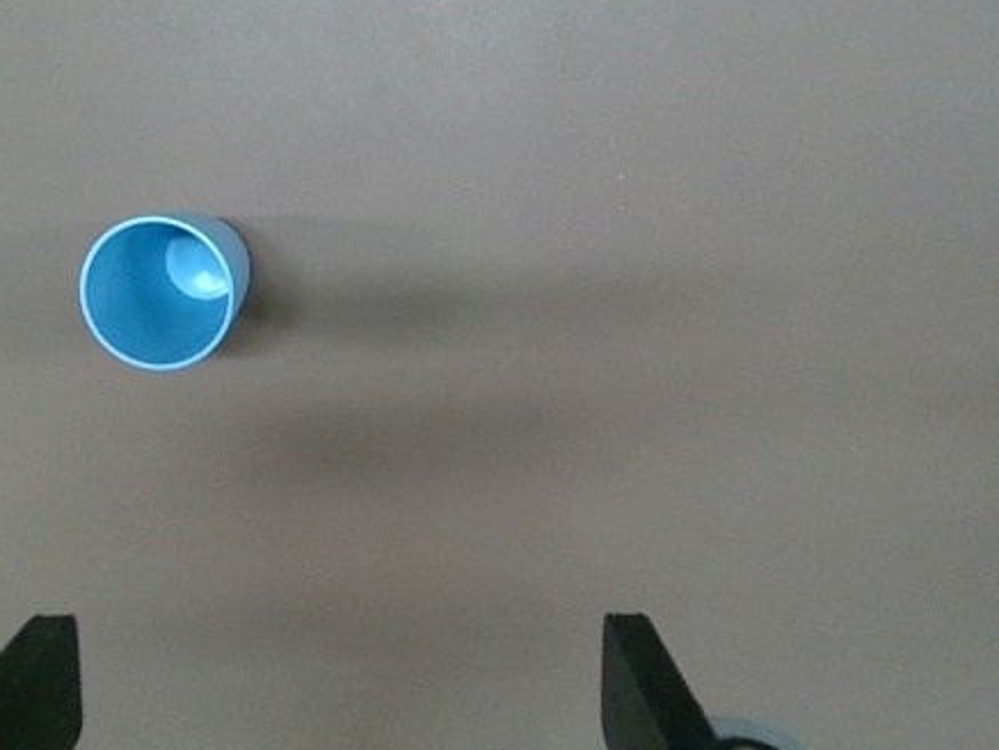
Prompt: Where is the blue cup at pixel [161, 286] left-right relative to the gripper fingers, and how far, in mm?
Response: left: 135

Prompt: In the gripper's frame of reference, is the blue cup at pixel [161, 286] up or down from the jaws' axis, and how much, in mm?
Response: up: 36

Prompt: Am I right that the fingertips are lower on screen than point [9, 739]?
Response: no

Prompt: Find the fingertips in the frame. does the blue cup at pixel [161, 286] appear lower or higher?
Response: higher

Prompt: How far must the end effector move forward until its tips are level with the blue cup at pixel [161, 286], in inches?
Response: 15

